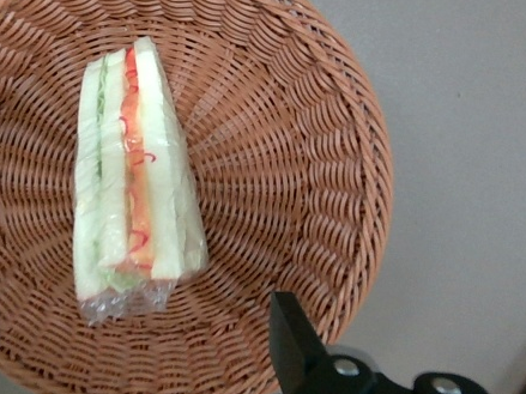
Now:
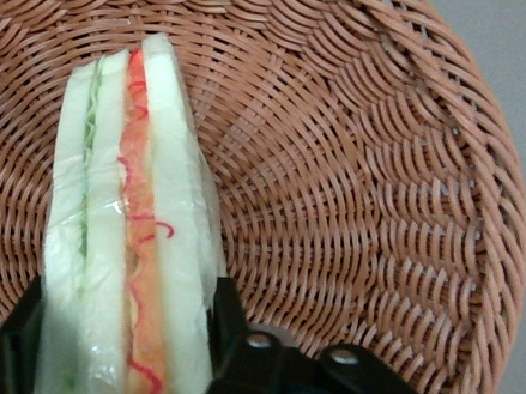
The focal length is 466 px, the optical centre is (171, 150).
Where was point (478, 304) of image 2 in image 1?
[364, 211]
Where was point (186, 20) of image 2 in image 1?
[165, 27]
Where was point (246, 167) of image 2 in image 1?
[210, 127]
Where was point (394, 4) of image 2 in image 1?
[298, 13]
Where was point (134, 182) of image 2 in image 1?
[130, 131]
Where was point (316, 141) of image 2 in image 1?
[259, 109]
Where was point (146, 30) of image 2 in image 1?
[138, 34]
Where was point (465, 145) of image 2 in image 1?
[348, 104]
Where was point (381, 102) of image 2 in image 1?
[300, 79]
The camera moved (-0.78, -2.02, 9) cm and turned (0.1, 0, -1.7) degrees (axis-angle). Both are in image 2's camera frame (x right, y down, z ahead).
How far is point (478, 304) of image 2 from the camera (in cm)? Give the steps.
Same point in image 1: (364, 211)
Lens distortion: small
Without the rotation = (364, 211) rotated by (-0.1, 0, 1.7) degrees = (362, 218)
Shift in x = 362 - 478 = -116 px
Pixels from centre = 362 - 171 = 191 px
Depth = (focal length * move right - pixels from centre * move ahead) / shift = (466 * (-0.78) - 191 * 9) / (-116) = (-363.48 - 1719) / (-116) = -2082.48 / (-116) = 18.0 cm
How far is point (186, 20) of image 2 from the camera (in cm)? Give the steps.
Same point in image 1: (165, 27)
Lens distortion: small
Without the rotation = (165, 27) rotated by (-0.1, 0, 1.7) degrees = (169, 28)
Shift in x = 169 - 186 = -17 px
Pixels from centre = 169 - 171 = -2 px
Depth = (focal length * move right - pixels from centre * move ahead) / shift = (466 * (-0.78) - (-2) * 9) / (-17) = (-363.48 - (-18)) / (-17) = -345.48 / (-17) = 20.3 cm
